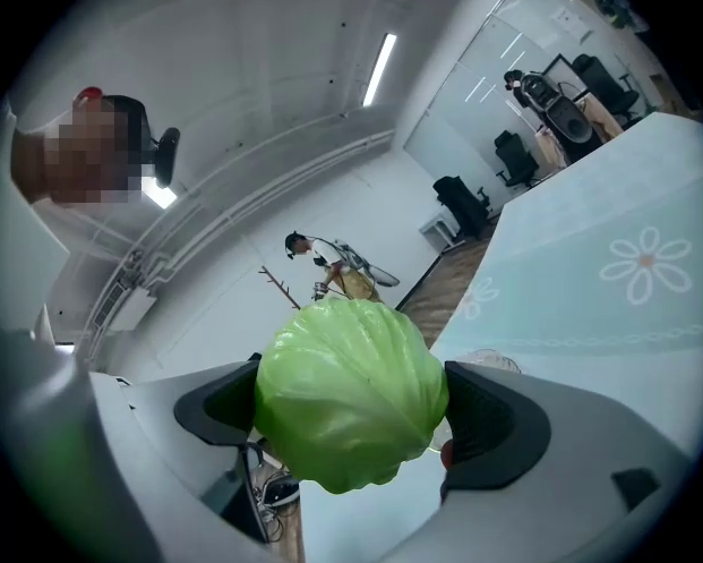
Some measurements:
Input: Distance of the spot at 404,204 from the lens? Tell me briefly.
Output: Maybe 10.3ft.
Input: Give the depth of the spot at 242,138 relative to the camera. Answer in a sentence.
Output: It's about 6.3ft away.
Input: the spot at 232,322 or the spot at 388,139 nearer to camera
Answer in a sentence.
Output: It's the spot at 232,322.
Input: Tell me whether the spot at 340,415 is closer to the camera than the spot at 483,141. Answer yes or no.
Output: yes
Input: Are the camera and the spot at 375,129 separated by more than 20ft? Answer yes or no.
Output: no
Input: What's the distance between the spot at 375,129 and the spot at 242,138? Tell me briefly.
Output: roughly 9.1ft
